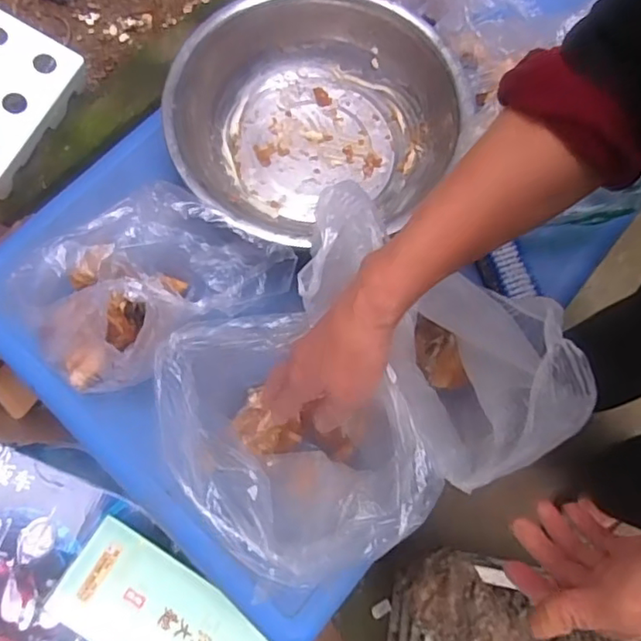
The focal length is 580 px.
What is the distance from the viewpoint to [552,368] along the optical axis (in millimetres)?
468

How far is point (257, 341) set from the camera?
26.17 inches

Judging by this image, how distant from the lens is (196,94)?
0.703 m

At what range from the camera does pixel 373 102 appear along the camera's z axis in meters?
0.788

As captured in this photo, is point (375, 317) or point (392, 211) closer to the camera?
point (375, 317)

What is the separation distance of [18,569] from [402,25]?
888mm

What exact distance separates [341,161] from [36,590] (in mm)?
709

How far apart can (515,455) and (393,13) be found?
0.558 metres

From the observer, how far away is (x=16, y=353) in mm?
656

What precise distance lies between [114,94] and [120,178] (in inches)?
16.69

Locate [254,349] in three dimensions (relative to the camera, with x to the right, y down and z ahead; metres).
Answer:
(-0.077, 0.026, 0.672)

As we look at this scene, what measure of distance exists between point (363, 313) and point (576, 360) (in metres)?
0.184

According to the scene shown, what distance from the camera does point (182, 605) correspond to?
78.9 cm

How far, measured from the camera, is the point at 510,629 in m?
0.746

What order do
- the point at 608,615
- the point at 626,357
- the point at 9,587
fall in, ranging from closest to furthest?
the point at 608,615
the point at 626,357
the point at 9,587

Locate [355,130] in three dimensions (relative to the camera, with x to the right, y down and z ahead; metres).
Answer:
(0.048, -0.268, 0.779)

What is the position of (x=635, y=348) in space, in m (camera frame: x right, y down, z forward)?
(0.364, 0.025, 0.696)

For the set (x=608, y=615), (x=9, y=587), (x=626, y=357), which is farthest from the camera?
(x=9, y=587)

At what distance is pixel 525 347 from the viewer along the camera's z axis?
0.519 metres

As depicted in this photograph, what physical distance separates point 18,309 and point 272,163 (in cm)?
36.1

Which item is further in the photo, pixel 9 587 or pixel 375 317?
pixel 9 587

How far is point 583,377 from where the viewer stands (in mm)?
460
